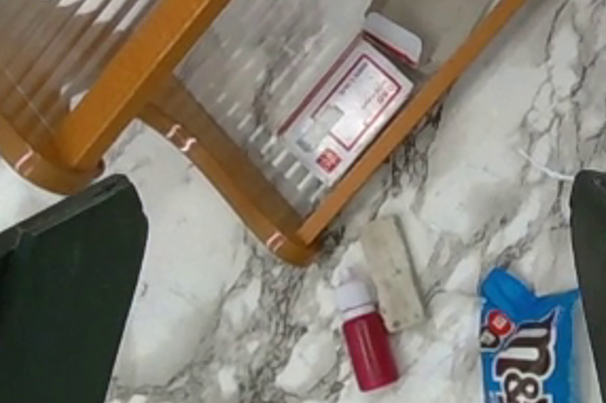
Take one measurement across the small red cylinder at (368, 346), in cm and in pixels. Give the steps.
Actual span ~ 5.2 cm
Edge pixels: (352, 278), (379, 388)
Span in the image = sqrt((379 - 352)**2 + (388 - 278)**2) = 113 px
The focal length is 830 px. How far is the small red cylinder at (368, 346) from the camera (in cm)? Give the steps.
Depth = focal length * actual span / span in the image = 830 * 5.2 / 113 = 38.2 cm
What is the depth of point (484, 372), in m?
0.363
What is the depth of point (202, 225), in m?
0.460
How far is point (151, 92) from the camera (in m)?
0.300
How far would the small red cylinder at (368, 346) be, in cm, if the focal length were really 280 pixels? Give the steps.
Depth = focal length * actual span / span in the image = 280 * 5.2 / 113 = 12.9 cm
